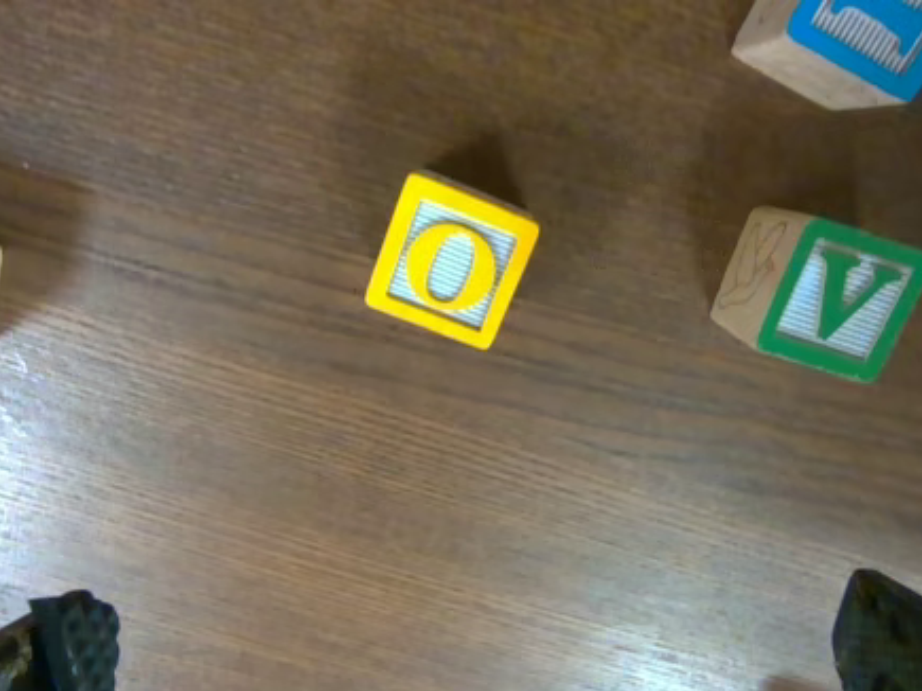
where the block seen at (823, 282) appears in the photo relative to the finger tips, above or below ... above
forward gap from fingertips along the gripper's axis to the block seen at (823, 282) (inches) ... 3
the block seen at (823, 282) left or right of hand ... right
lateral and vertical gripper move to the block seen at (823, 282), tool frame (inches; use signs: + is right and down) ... [3, -1]
